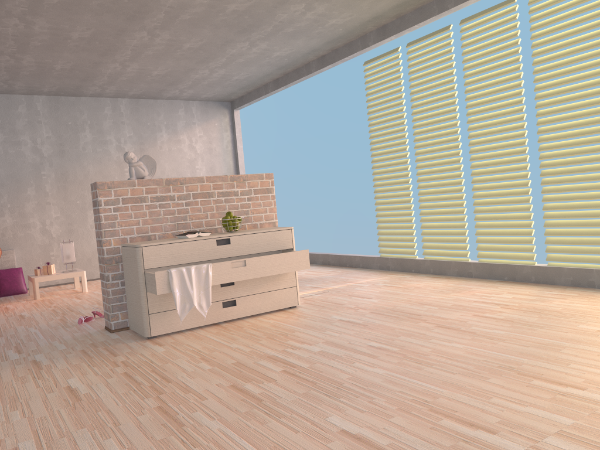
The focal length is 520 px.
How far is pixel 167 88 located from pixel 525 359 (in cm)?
592

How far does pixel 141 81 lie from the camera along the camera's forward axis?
6.44 metres

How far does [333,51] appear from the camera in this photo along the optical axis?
5.87 m

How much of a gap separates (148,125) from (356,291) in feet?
14.8

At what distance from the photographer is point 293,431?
1.79 m

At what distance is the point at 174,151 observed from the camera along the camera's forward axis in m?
7.65

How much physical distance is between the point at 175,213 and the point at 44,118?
3.92 meters

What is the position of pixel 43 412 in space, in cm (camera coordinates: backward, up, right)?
(-218, -79, -108)

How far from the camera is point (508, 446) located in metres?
1.55

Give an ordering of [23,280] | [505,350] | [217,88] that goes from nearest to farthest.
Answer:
[505,350] → [23,280] → [217,88]

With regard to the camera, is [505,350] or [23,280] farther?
[23,280]

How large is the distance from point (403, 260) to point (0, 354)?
3.57 meters

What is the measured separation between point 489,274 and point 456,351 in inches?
81.8

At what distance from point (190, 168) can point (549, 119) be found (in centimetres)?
525

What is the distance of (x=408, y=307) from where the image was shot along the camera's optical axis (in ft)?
11.7

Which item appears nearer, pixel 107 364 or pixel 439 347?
pixel 439 347

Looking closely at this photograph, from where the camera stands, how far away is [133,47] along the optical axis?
5.14 meters

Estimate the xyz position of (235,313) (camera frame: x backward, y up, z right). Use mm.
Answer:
(-3633, -617, -453)

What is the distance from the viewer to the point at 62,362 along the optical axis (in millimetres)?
2945

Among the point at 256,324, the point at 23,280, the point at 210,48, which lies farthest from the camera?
the point at 23,280

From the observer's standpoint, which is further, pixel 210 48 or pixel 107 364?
pixel 210 48

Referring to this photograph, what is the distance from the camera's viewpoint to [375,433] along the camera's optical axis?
67.6 inches

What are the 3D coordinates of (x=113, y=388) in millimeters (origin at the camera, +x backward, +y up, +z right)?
(-2421, -760, -867)
